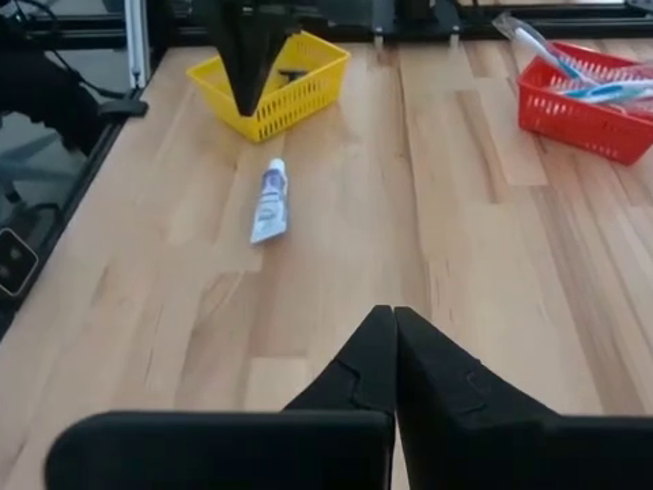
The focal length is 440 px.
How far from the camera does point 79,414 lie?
31.3 cm

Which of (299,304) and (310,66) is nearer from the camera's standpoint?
(299,304)

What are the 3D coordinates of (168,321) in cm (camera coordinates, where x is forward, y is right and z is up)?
(35.6, -12.4, -6.1)

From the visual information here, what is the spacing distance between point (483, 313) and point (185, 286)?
24.4cm

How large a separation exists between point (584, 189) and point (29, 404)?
50.0 centimetres

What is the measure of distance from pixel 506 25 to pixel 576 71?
91 millimetres

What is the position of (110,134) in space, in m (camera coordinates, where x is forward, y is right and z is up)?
(0.527, -0.249, 0.129)

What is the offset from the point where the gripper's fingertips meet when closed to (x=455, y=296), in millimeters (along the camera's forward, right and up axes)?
(241, 86, -22)

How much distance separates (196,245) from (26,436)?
0.182 meters

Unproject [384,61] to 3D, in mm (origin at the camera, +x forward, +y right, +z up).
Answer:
(594, 80, 249)

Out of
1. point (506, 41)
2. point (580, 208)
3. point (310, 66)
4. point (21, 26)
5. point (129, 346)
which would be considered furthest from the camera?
point (21, 26)

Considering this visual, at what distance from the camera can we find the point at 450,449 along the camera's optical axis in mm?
60

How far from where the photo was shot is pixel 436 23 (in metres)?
0.610

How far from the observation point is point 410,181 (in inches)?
17.31

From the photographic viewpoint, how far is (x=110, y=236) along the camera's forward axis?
1.381ft

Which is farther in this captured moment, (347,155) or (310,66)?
(310,66)

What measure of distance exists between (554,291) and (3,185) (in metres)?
1.854

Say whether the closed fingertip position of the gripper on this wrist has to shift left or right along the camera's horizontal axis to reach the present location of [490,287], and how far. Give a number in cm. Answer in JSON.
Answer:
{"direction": "right", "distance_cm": 11.6}

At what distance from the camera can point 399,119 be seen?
20.06 inches

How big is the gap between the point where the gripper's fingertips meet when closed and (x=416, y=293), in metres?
0.253

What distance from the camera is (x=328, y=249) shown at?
0.390 metres

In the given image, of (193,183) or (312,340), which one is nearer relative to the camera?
(312,340)

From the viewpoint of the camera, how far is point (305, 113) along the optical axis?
511 millimetres

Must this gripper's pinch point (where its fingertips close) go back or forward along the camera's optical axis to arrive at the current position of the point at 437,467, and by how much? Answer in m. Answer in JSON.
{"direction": "back", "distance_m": 0.041}

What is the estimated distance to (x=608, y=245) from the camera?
0.369m

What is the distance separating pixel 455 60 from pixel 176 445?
63.9 cm

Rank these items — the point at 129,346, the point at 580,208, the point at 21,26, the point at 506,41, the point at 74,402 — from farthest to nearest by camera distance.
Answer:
the point at 21,26 → the point at 506,41 → the point at 580,208 → the point at 129,346 → the point at 74,402
